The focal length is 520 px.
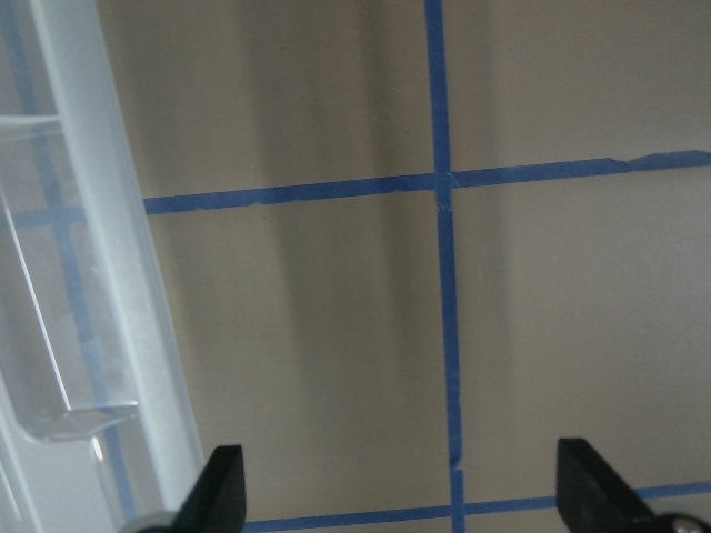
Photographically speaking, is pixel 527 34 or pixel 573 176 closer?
pixel 527 34

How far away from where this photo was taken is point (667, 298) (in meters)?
0.336

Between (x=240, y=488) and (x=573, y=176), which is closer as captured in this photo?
(x=240, y=488)

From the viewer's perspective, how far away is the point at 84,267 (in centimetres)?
32.5

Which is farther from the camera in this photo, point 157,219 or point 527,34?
point 157,219

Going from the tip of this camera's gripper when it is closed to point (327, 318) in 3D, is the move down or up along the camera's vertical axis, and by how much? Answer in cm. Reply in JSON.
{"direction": "up", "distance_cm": 2.4}

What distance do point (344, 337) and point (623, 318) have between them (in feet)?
0.604

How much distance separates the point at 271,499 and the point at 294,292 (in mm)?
159

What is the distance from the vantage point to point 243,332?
0.339 m

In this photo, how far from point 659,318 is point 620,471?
11.9 centimetres

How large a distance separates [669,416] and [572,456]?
28.4cm

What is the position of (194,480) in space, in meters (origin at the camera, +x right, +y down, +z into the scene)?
(-0.116, 0.152, 0.367)

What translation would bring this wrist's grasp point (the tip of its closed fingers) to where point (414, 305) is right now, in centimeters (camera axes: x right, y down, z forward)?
(2.5, -3.2, 17.5)

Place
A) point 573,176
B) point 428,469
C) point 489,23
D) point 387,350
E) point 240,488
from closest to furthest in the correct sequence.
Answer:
point 240,488, point 489,23, point 573,176, point 387,350, point 428,469

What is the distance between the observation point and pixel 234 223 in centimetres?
31.9

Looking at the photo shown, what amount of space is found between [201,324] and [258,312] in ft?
0.125

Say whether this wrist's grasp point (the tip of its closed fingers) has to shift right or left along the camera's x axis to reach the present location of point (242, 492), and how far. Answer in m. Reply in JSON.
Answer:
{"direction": "left", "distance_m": 0.044}

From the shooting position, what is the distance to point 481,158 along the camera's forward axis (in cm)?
31.1

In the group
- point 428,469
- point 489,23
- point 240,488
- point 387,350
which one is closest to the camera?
point 240,488

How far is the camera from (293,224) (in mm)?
320

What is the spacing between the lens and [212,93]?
0.981 ft

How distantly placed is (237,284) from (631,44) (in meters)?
0.274

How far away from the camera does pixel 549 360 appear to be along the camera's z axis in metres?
0.347

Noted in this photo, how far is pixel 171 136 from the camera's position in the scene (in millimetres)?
305

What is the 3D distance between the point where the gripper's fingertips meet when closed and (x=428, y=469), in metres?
0.229

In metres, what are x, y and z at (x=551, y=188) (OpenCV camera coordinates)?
(0.119, -0.048, 0.316)

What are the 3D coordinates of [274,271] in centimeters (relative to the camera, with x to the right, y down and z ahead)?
(-5.3, 0.3, 32.8)
